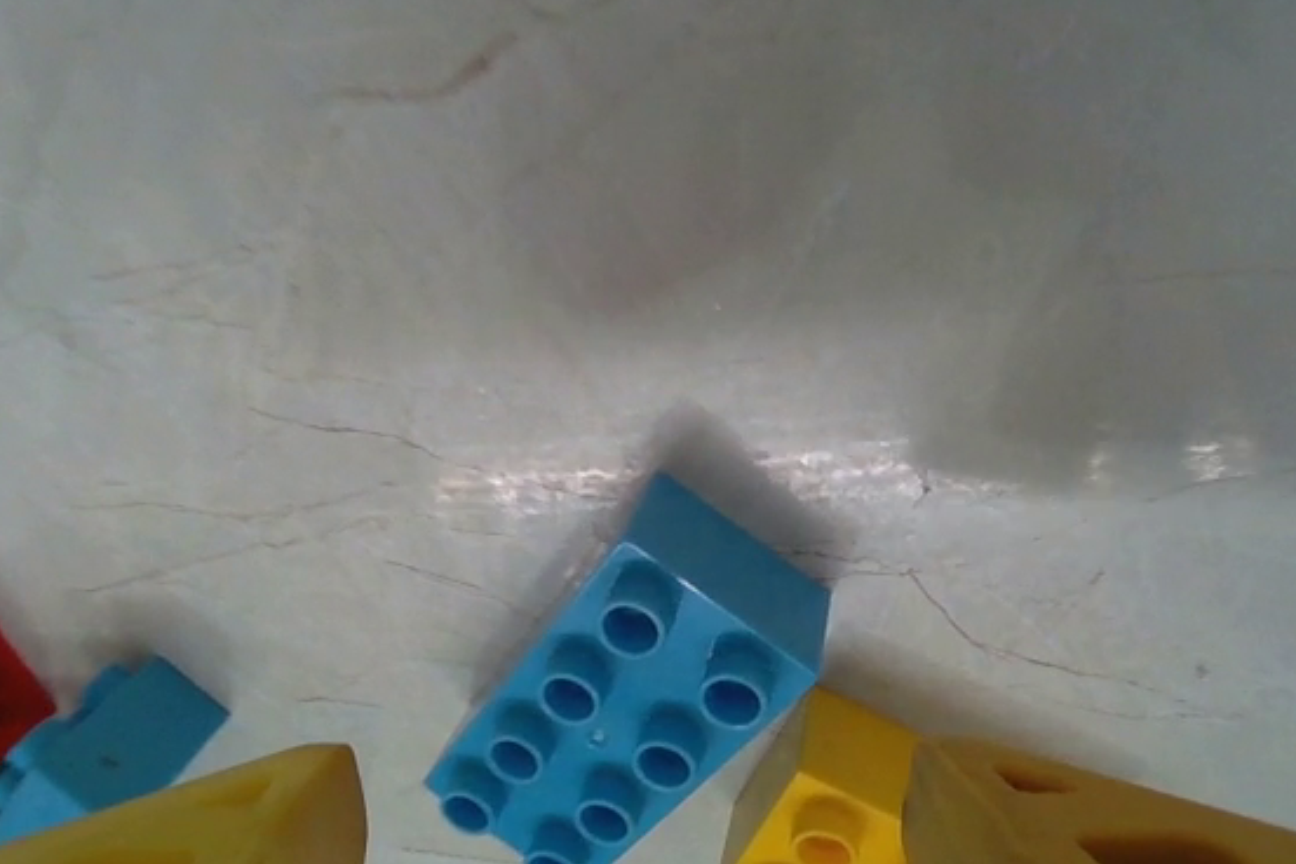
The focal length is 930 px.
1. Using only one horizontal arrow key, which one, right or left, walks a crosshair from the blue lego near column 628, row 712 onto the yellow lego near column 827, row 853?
right
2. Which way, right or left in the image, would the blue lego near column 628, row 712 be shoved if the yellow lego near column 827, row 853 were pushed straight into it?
left
